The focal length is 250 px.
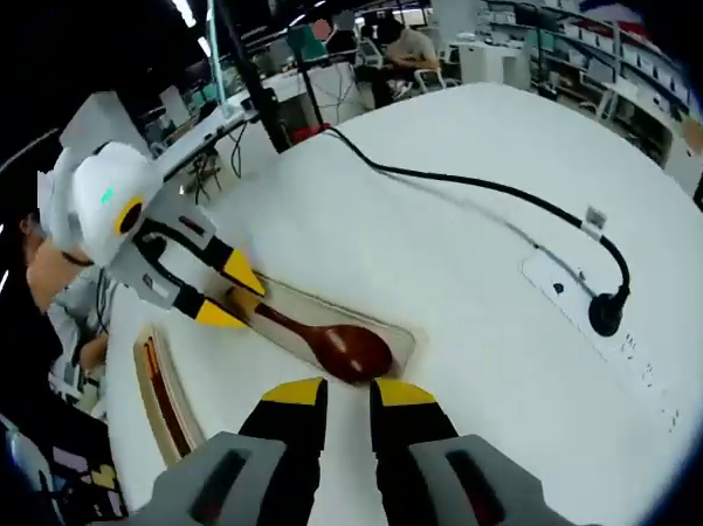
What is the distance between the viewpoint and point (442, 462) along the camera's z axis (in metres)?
0.044

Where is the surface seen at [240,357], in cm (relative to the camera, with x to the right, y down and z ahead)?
(-10.0, 8.4, 19.4)

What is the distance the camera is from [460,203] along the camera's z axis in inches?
9.17

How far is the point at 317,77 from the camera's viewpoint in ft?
4.480

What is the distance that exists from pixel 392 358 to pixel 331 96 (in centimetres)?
183.8

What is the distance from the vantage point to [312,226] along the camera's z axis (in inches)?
10.67

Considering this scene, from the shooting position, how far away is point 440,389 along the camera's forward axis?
13.8 cm

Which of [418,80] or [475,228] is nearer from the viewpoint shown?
[475,228]

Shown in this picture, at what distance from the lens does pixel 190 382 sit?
0.188 m

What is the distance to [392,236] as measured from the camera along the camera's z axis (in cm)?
23.0

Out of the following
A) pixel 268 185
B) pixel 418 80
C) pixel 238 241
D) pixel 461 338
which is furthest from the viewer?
pixel 418 80

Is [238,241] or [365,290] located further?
[238,241]

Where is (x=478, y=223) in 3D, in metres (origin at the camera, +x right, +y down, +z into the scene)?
(0.122, -0.038, 0.211)

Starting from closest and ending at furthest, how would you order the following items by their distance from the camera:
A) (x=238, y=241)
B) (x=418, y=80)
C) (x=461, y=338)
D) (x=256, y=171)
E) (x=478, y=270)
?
(x=461, y=338)
(x=478, y=270)
(x=238, y=241)
(x=256, y=171)
(x=418, y=80)

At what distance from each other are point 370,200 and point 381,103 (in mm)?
1745

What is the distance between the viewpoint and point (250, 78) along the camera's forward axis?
0.401 m

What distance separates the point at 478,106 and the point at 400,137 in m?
0.230

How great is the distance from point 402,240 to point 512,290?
0.109 meters

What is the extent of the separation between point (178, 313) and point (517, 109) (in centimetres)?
70.9

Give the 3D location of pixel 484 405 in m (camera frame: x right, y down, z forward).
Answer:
(0.086, 0.091, 0.122)

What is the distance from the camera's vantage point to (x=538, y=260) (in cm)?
16.9

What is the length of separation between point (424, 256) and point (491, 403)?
132 mm

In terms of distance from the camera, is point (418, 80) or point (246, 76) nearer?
point (246, 76)
